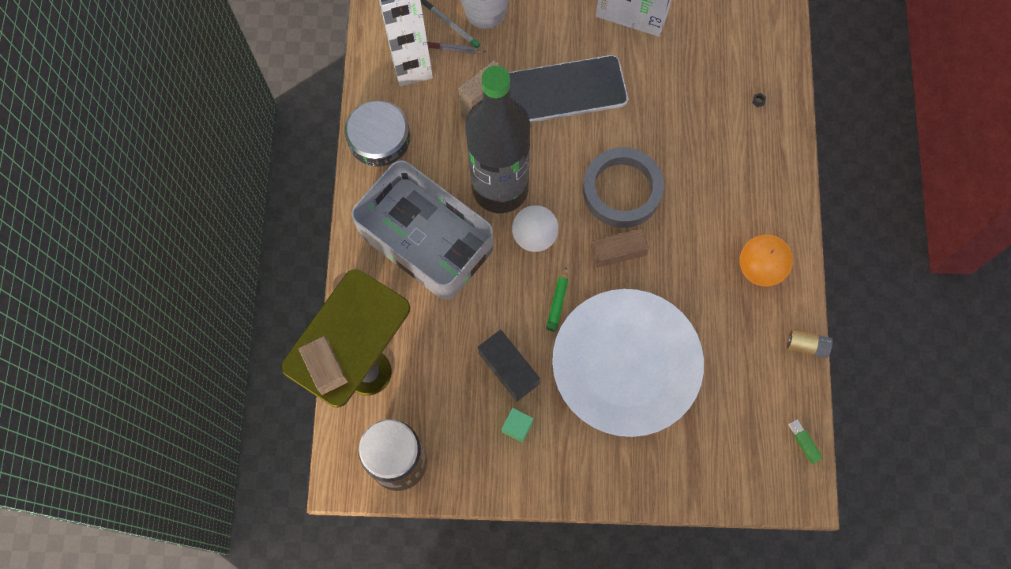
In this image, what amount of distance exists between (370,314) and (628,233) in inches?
14.75

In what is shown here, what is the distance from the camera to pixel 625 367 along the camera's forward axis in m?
1.348

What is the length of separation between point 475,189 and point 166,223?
64.7 cm

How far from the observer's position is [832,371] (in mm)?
2290

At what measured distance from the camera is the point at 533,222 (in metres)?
1.348

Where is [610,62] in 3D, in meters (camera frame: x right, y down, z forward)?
(0.144, -0.305, 1.471)

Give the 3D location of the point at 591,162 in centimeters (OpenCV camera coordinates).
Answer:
(11.3, -16.1, 141.0)

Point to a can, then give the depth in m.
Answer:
[377, 133], 1.414 m

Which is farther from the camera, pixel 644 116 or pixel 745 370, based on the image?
pixel 644 116

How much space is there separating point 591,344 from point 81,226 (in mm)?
696

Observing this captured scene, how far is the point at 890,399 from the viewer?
2270 millimetres

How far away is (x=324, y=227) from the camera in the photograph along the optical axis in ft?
7.880

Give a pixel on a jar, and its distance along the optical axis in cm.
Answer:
(392, 454), 120.5 cm

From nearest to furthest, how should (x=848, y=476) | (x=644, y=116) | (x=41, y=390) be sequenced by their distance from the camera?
(x=41, y=390) → (x=644, y=116) → (x=848, y=476)

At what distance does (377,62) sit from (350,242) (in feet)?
0.872

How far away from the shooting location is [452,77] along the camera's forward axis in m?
1.476

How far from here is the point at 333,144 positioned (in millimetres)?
2462

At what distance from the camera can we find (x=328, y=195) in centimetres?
242.4

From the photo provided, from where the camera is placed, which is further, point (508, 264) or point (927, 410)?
point (927, 410)
